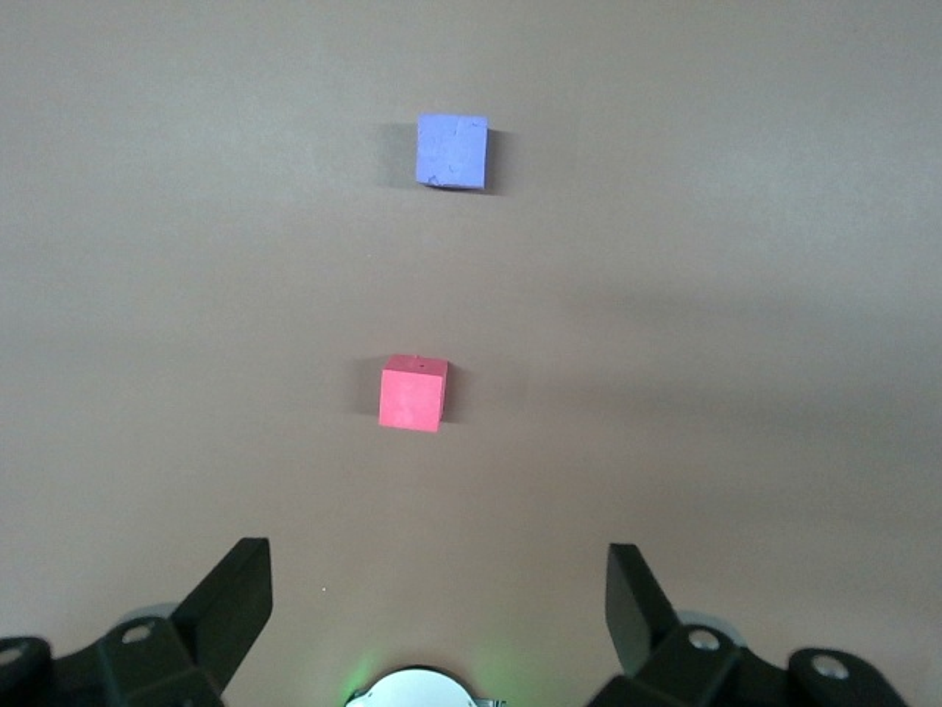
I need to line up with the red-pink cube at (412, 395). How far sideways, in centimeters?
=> Maybe 5.2 centimeters to the left.
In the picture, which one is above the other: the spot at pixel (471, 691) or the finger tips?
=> In the picture, the finger tips are above the spot at pixel (471, 691).
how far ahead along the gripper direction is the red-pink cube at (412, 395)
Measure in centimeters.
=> Looks like 40.1 centimeters.
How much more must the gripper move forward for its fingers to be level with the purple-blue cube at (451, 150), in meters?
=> 0.362 meters along the approach axis.
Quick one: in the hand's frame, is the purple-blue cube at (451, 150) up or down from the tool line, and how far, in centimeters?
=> The gripper should go 21.7 centimeters up.
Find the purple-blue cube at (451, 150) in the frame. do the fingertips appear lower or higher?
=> The fingertips are lower in the frame.
